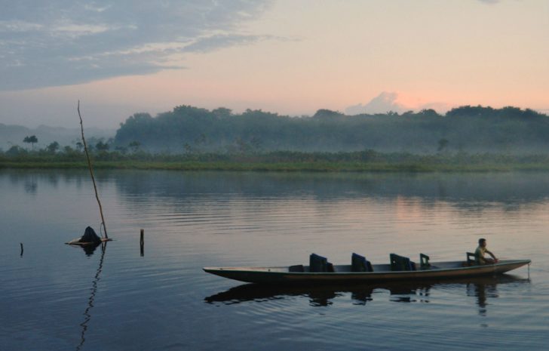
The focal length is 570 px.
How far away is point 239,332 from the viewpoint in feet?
57.7

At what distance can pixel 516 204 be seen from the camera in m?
59.4

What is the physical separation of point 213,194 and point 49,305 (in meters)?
47.4

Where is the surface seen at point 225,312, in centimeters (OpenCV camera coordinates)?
(-167, 468, 1966)

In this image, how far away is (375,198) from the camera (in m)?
64.3

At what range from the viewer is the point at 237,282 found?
23422mm

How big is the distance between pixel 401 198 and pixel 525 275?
40.2m

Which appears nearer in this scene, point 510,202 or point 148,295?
point 148,295

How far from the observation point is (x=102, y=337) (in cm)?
1714

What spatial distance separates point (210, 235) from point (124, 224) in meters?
8.54

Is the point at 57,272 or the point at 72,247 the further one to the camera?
the point at 72,247

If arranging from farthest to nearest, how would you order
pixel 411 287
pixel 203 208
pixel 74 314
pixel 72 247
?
pixel 203 208, pixel 72 247, pixel 411 287, pixel 74 314

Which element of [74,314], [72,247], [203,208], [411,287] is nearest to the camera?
[74,314]

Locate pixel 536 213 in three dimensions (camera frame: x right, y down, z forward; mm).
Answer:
(23491, 3448, 51344)

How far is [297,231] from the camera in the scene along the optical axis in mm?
39344

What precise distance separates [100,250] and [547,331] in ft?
73.8

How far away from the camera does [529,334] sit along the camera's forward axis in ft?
57.9

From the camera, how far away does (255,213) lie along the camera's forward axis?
49.6 m

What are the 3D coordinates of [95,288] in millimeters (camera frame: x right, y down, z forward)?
(-7099, 4484, 22703)

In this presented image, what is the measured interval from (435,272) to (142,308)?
11677mm

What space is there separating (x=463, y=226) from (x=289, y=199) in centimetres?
2256

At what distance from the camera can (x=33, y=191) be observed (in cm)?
6975
